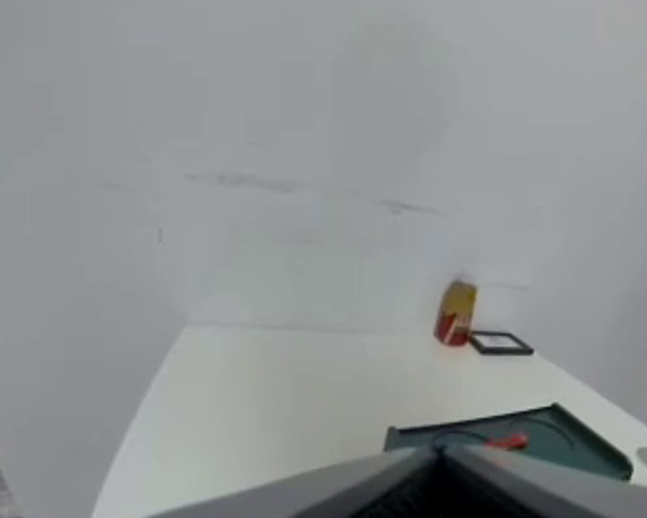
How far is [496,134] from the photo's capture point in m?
0.67

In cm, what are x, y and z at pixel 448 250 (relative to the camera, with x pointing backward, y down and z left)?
(-71.1, -2.3, -27.4)

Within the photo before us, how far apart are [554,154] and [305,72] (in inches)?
24.24

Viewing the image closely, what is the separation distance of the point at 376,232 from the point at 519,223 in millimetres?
364

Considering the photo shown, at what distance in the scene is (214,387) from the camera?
0.47 meters

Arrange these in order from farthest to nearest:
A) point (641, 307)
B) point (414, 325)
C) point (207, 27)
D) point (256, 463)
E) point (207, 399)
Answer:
point (641, 307) > point (414, 325) > point (207, 27) > point (207, 399) > point (256, 463)

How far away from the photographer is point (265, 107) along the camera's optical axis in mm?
613

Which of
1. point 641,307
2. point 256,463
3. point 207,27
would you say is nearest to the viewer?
point 256,463

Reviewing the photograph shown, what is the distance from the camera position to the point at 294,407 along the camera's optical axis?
1.462 feet

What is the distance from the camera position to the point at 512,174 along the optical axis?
0.69m

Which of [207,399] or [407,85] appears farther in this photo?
[407,85]

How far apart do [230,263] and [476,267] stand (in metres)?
0.54

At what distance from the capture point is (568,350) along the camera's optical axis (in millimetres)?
831

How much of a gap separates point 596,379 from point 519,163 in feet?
2.85

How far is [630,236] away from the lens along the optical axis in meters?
0.78

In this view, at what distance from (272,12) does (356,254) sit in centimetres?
49.4

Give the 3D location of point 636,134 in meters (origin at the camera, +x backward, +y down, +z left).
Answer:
(-0.709, -0.421, -0.916)

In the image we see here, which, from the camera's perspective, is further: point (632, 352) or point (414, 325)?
point (632, 352)

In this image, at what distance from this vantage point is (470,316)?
2.251 feet

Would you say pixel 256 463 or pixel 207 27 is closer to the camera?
pixel 256 463

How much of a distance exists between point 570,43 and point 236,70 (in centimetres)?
79.6

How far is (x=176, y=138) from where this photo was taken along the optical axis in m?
0.61

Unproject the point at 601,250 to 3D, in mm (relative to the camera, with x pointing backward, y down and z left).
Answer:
(-773, -44, -812)
